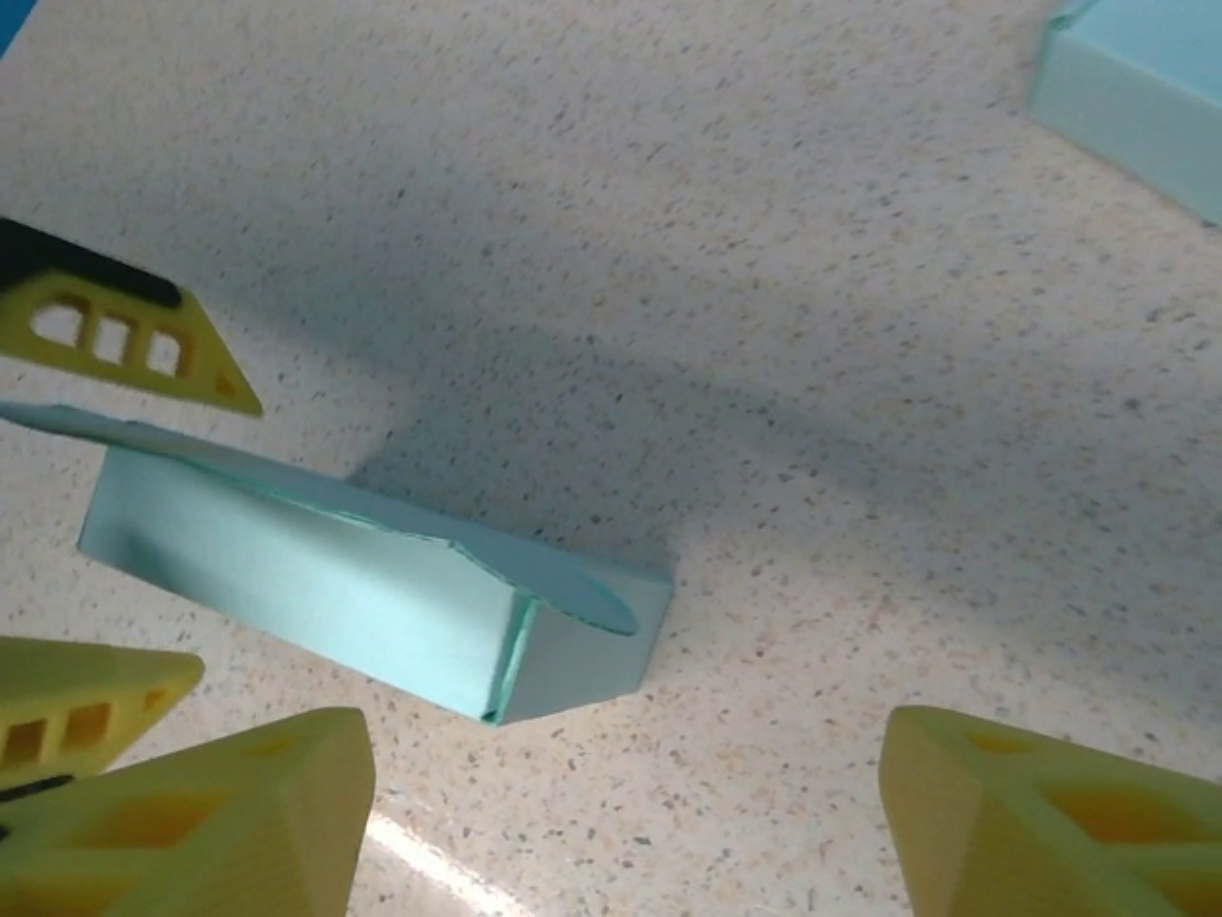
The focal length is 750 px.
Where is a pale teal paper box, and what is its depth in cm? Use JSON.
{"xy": [503, 629], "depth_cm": 17.0}
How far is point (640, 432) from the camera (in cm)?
28.6
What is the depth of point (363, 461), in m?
0.32
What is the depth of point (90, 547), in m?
0.22
